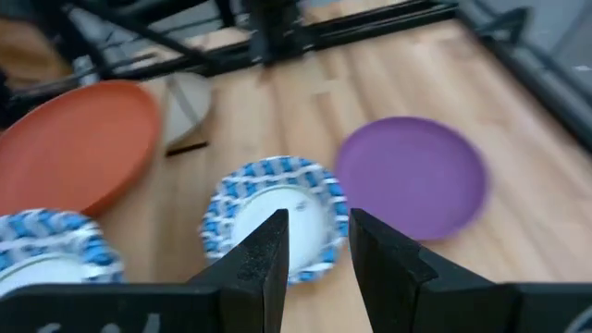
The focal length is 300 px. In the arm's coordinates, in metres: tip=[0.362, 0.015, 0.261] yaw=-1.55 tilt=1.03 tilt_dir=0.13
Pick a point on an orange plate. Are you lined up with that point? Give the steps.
Orange plate: pixel (77, 148)
Going straight down, the gripper lands: below the image
Offset right in the image ≈ -0.269 m
Offset up in the image ≈ 0.162 m
Image right, in the arm's axes = (cos(yaw), sin(yaw)) = (cos(-1.55), sin(-1.55)) = (0.021, -1.000)
Image up, in the arm's axes = (-sin(yaw), cos(yaw)) = (1.000, 0.021)
Move = offset right × image right + offset up × image up = -0.269 × (0.021, -1.000) + 0.162 × (1.000, 0.021) = (0.156, 0.272) m
Target = tip + move = (0.362, 0.015) + (0.156, 0.272) = (0.518, 0.287) m
Distance to move = √(0.156² + 0.272²) = 0.314 m
Lined up (within 0.02 m)? 0.314 ≥ 0.02, so no
